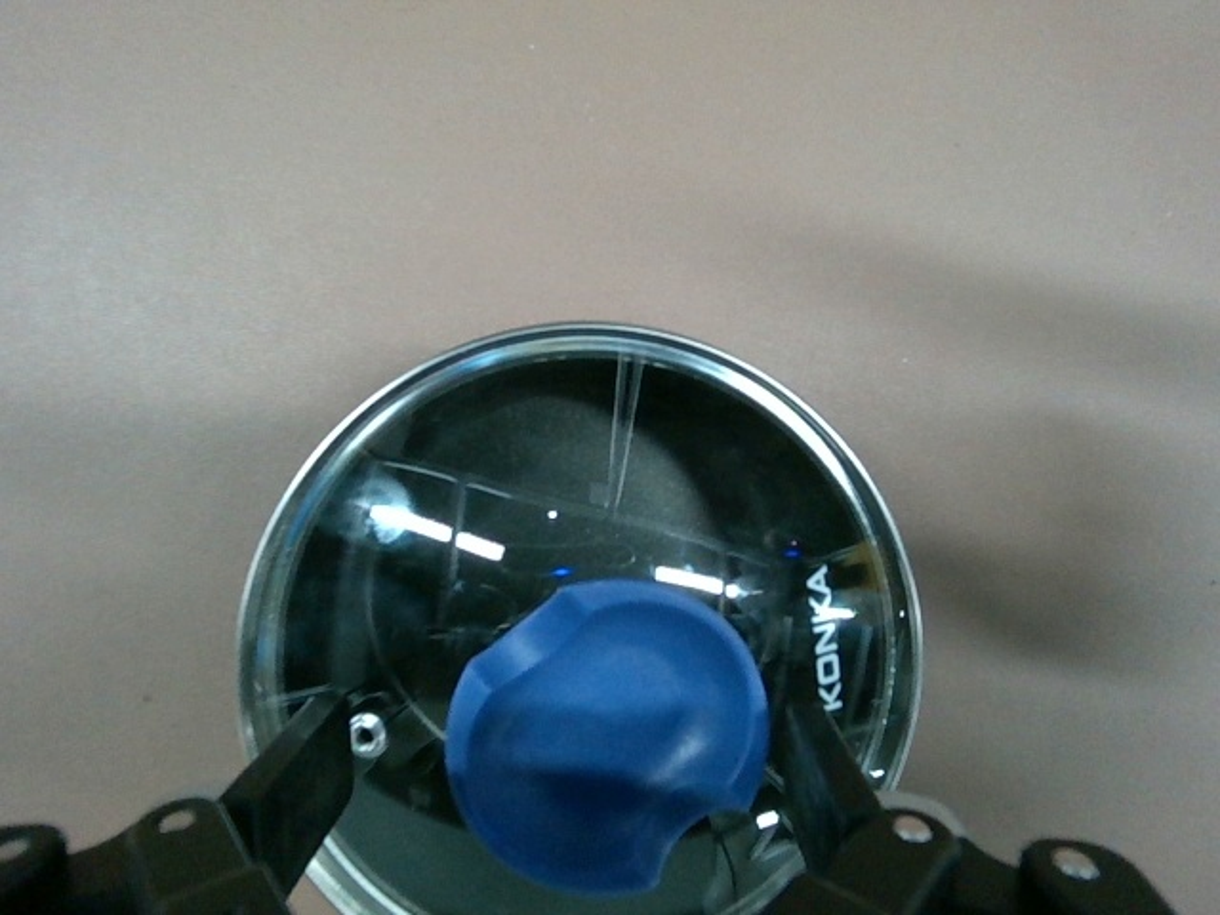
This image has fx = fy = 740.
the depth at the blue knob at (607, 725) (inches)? 5.3 inches
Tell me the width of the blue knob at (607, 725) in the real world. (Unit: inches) 2.3 inches
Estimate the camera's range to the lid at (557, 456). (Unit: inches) 8.4 inches
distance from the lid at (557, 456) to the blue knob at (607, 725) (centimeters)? 9.5 centimeters
